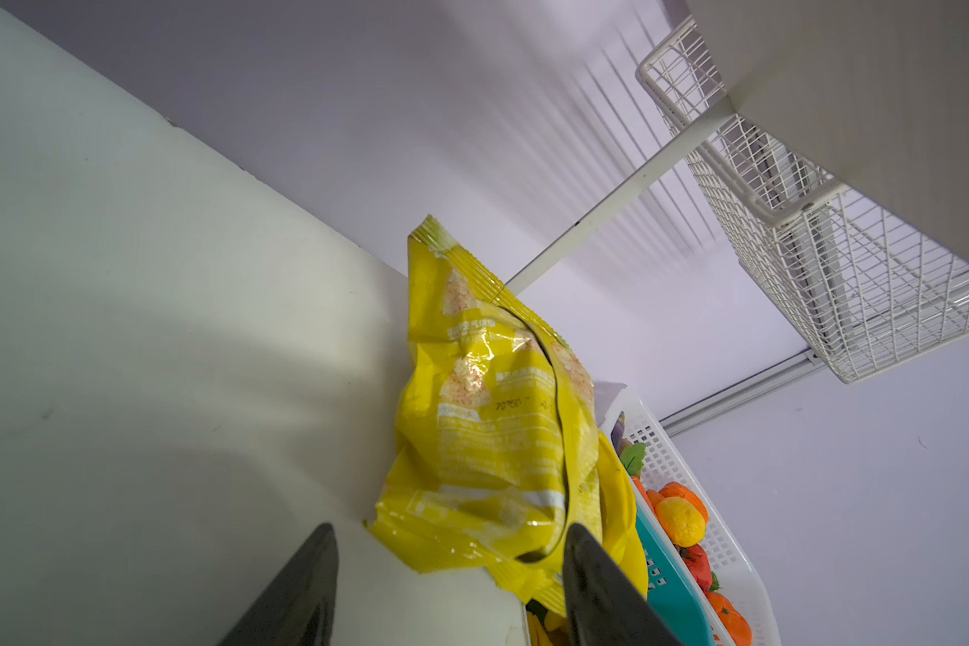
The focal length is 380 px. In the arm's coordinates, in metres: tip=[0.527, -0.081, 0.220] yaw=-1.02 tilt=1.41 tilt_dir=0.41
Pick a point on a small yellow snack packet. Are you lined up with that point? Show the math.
Small yellow snack packet: pixel (496, 468)
Going straight down, the gripper lands at: (370, 593)
Offset right in the picture ≈ 0.014 m
Offset up in the picture ≈ 0.025 m
Picture right, in the arm's axes = (cos(yaw), sin(yaw)) = (cos(-1.02), sin(-1.02)) = (0.523, -0.852)
Picture up, in the arm's axes = (-sin(yaw), cos(yaw)) = (0.852, 0.523)
Move = offset right × picture right + offset up × picture up = 0.014 × (0.523, -0.852) + 0.025 × (0.852, 0.523) = (0.029, 0.001) m
Target = tip + move = (0.527, -0.081) + (0.029, 0.001) = (0.556, -0.080) m
Distance to move = √(0.029² + 0.001²) = 0.029 m
Lined up (within 0.02 m)? 0.029 ≥ 0.02, so no
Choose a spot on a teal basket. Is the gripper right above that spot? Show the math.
Teal basket: pixel (672, 594)
Going straight down, the gripper lands at: (370, 593)
Offset right in the picture ≈ 0.411 m
Offset up in the picture ≈ 0.103 m
Picture right, in the arm's axes = (cos(yaw), sin(yaw)) = (cos(-1.02), sin(-1.02)) = (0.523, -0.852)
Picture up, in the arm's axes = (-sin(yaw), cos(yaw)) = (0.852, 0.523)
Move = offset right × picture right + offset up × picture up = 0.411 × (0.523, -0.852) + 0.103 × (0.852, 0.523) = (0.303, -0.296) m
Target = tip + move = (0.527, -0.081) + (0.303, -0.296) = (0.830, -0.377) m
Distance to move = √(0.303² + (-0.296)²) = 0.424 m
Lined up (within 0.02 m)? 0.424 ≥ 0.02, so no
